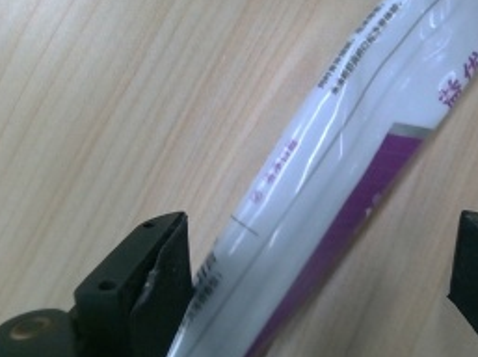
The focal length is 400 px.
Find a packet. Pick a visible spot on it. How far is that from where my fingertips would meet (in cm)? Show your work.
Where the fingertips would meet: at (319, 235), depth ≈ 11.2 cm
Packet: at (411, 56), depth ≈ 13.0 cm
Forward = object depth - fingertip depth = 13.0 - 11.2 = 1.8 cm
Right of the fingertips ≈ 3.2 cm
Down from the fingertips ≈ -5.7 cm
Distance = √(forward² + right² + down²) = √(1.8² + 3.2² + (-5.7)²) = 6.8 cm
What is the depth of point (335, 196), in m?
0.126
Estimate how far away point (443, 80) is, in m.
0.131
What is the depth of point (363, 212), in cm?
13.0
